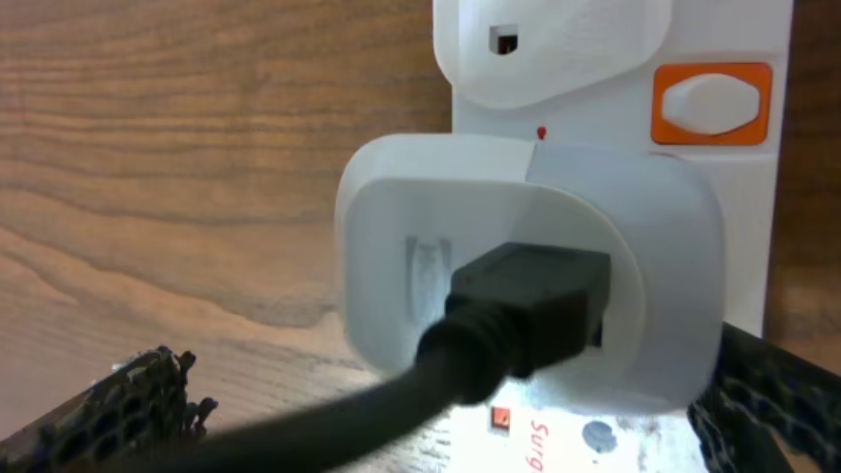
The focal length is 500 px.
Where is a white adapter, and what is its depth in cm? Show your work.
Position in the image: (611, 23)
Endpoints: (454, 99), (781, 129)
Size in pixels = √((781 − 454)² + (129 − 99)²) = 328 px
Physical size ≈ 6.5 cm
Depth = focal length × physical size / size in pixels = 500 × 6.5 / 328 = 9.9 cm
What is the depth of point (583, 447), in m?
0.112
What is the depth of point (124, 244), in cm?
21.4
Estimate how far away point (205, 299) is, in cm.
19.8
